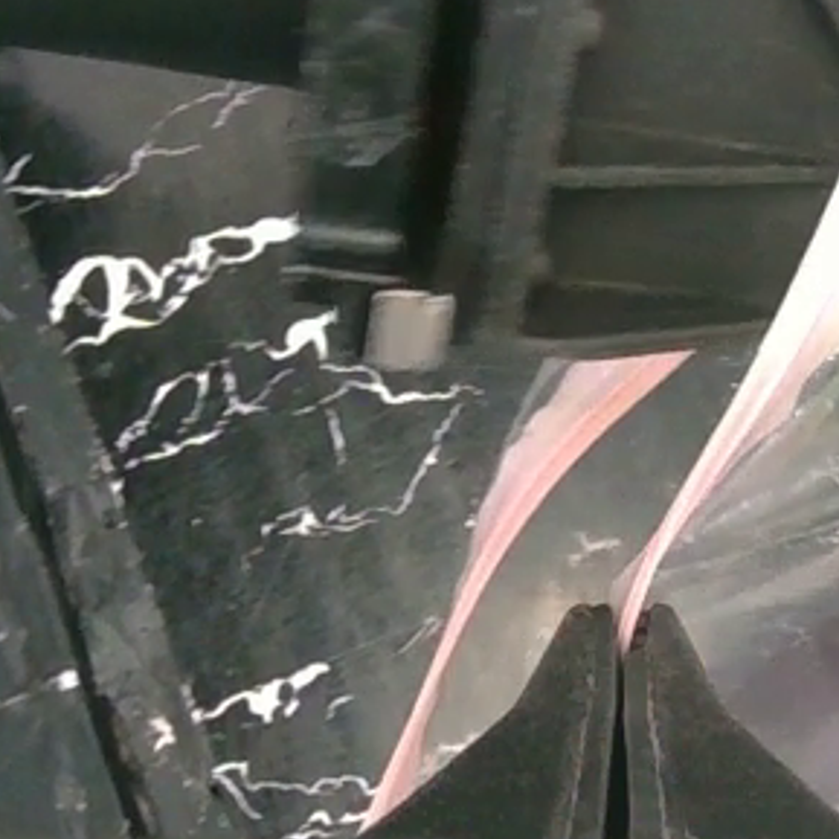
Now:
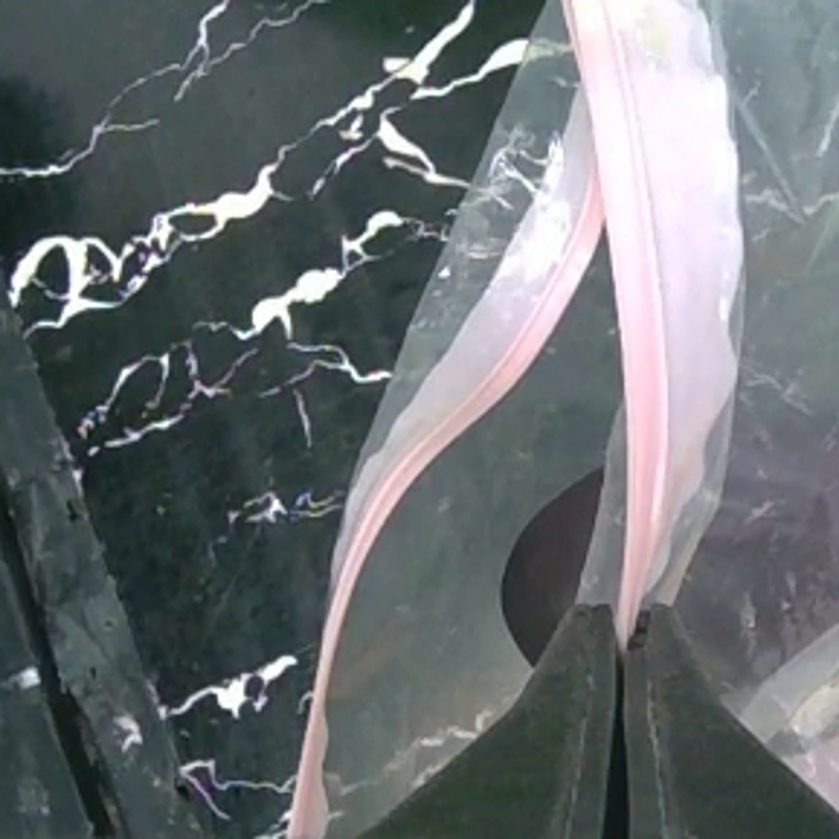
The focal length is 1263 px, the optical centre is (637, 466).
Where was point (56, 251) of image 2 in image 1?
[98, 270]
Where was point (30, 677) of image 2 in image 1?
[68, 680]
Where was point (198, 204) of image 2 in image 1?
[237, 228]
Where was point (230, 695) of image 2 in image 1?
[262, 700]
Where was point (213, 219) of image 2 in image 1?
[251, 242]
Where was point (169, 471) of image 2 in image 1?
[206, 484]
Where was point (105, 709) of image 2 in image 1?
[139, 711]
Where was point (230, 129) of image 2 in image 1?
[270, 156]
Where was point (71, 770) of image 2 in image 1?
[107, 769]
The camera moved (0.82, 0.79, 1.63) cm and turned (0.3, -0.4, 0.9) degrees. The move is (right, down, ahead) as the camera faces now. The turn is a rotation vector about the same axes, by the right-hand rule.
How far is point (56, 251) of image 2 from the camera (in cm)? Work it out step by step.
Same point in image 1: (98, 270)
Lens distortion: small
With the camera's turn undone = (98, 270) rotated by (-0.3, 0.4, -0.9) degrees = (106, 286)
Parallax in x = 106 - 56 = 50 px
Pixels from centre = 106 - 637 = -531 px
Depth = (focal length × move right - pixels from centre × move ahead) / parallax = (1263 × 0.82 - (-531) × 1.63) / 50 = (1035.66 - (-865.53)) / 50 = 1901.19 / 50 = 38.0 cm
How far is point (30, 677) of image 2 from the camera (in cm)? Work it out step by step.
Same point in image 1: (68, 680)
Lens distortion: small
With the camera's turn undone = (68, 680) rotated by (-0.3, 0.4, -0.9) degrees = (82, 695)
Parallax in x = 82 - 30 = 52 px
Pixels from centre = 82 - 637 = -555 px
Depth = (focal length × move right - pixels from centre × move ahead) / parallax = (1263 × 0.82 - (-555) × 1.63) / 52 = (1035.66 - (-904.65)) / 52 = 1940.31 / 52 = 37.3 cm
